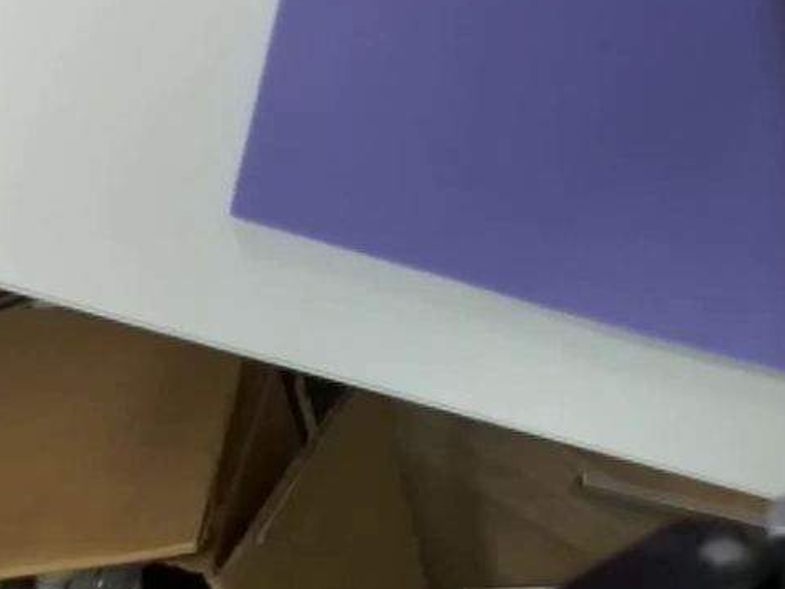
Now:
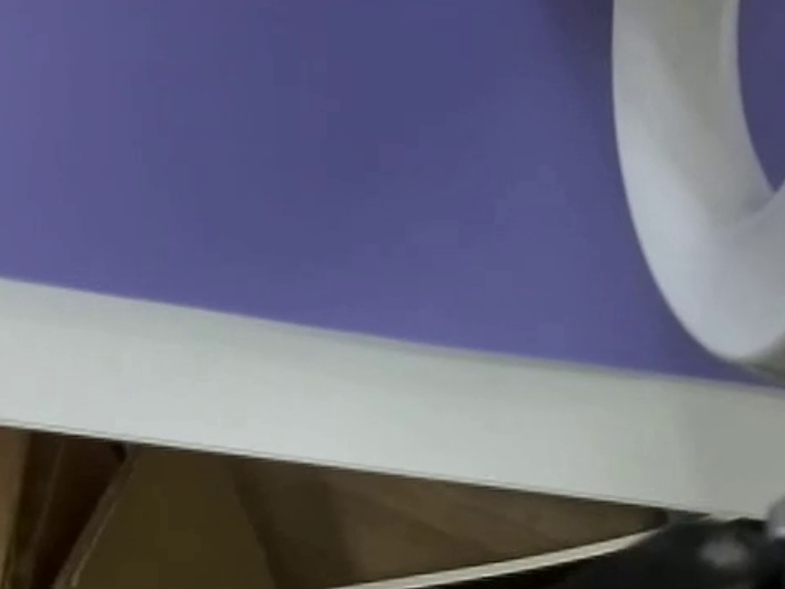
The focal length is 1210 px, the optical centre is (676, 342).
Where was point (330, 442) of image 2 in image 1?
[540, 415]
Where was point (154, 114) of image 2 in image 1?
[439, 106]
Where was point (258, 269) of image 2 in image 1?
[503, 251]
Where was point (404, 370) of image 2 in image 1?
[614, 357]
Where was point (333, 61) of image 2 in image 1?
[595, 75]
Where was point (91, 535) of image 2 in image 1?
[277, 500]
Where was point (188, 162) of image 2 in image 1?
[461, 151]
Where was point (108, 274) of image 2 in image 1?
[379, 241]
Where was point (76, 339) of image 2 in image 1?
[344, 295]
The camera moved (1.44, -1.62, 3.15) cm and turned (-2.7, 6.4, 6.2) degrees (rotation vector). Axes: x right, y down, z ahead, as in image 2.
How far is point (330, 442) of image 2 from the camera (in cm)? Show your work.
Match in image 1: (540, 415)
Lens distortion: small
With the camera's turn undone = (540, 415) rotated by (2.7, -6.4, -6.2) degrees = (407, 381)
Parallax in x = 407 - 330 = 77 px
Pixels from centre = 407 - 676 = -269 px
Depth = (focal length * move right - pixels from centre * move ahead) / parallax = (1210 * 1.44 - (-269) * 3.15) / 77 = (1742.4 - (-847.35)) / 77 = 2589.75 / 77 = 33.6 cm
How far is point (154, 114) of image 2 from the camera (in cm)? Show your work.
Match in image 1: (439, 106)
Lens distortion: small
With the camera's turn undone = (439, 106) rotated by (2.7, -6.4, -6.2) degrees = (263, 74)
Parallax in x = 263 - 154 = 109 px
Pixels from centre = 263 - 676 = -413 px
Depth = (focal length * move right - pixels from centre * move ahead) / parallax = (1210 * 1.44 - (-413) * 3.15) / 109 = (1742.4 - (-1300.95)) / 109 = 3043.35 / 109 = 27.9 cm
